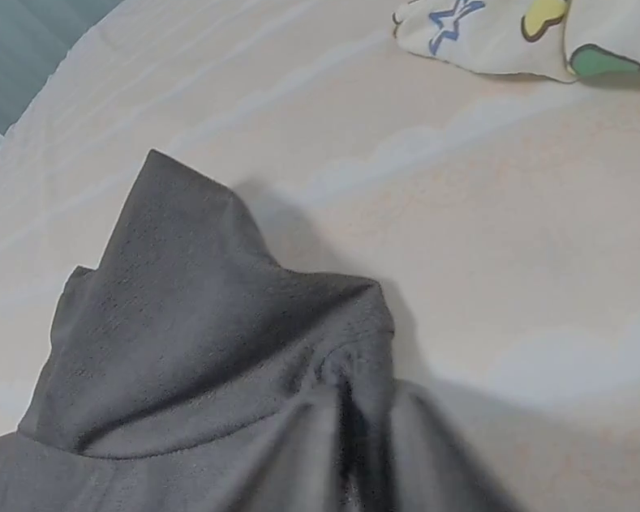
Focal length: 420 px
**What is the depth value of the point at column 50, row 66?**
1617 millimeters

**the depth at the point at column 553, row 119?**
106 millimeters

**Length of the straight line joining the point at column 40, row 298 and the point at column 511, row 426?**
300 millimeters

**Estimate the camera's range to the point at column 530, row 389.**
85 millimeters

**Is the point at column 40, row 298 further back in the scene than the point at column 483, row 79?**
Yes

